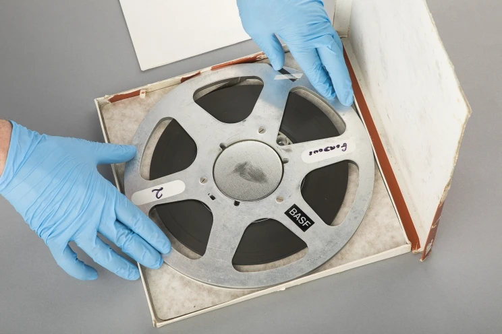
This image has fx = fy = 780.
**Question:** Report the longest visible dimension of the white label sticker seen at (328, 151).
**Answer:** 6 cm.

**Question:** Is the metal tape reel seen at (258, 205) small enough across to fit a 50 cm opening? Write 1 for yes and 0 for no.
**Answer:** 1

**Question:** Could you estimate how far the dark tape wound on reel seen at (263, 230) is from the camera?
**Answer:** 83 cm.

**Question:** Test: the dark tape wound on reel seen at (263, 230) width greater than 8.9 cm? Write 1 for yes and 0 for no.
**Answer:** 1

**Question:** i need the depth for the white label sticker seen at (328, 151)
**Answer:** 85 cm.

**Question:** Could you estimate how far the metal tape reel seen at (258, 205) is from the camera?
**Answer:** 83 cm.

